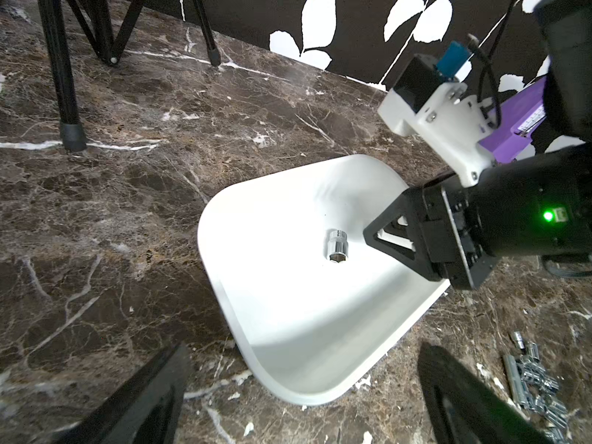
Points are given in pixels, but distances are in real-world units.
| Euclidean point x=543, y=206–point x=510, y=386 | 27 centimeters |
| point x=156, y=44 depth | 37 centimeters |
| front-most of point x=510, y=386, point x=138, y=81 | point x=510, y=386 |
| point x=545, y=358-point x=573, y=328 closer to camera | point x=545, y=358 |
